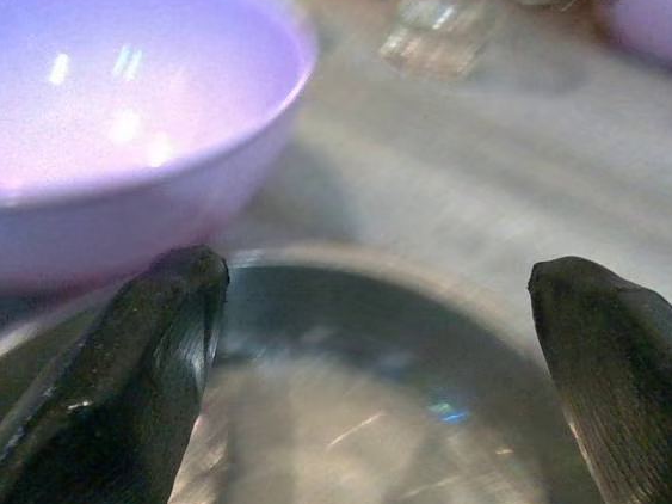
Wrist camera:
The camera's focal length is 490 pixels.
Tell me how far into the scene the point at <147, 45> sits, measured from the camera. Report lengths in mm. Somewhere near 169 mm.
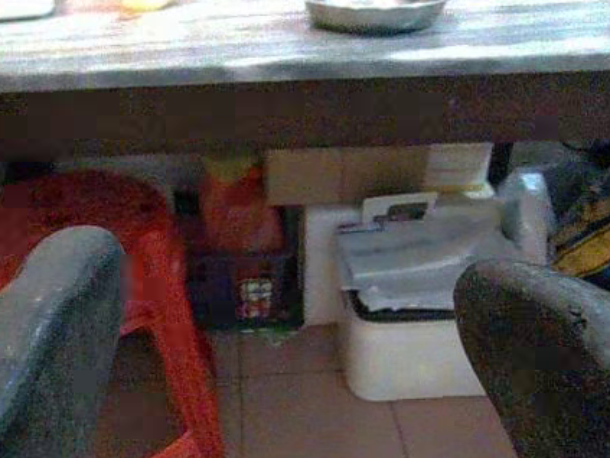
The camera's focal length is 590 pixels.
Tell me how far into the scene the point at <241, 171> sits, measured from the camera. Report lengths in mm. Somewhere near 1118 mm.
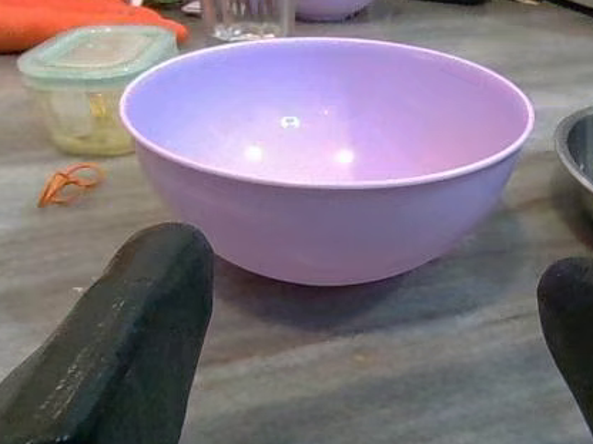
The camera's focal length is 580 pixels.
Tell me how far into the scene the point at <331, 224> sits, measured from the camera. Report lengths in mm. Somewhere near 152 mm.
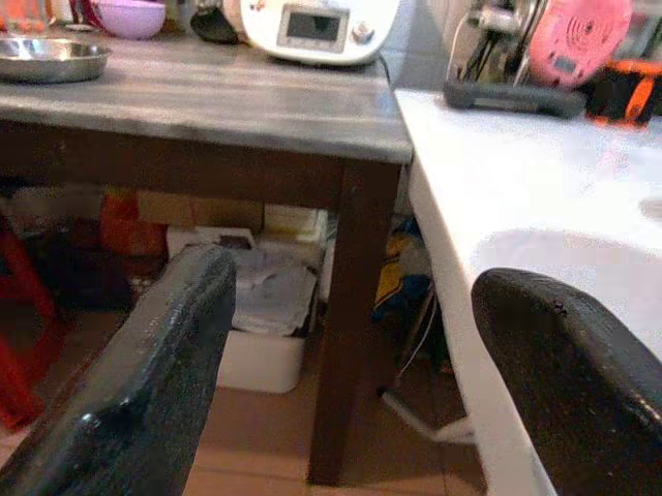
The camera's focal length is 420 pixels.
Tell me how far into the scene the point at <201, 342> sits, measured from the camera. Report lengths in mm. Somewhere near 75 mm.
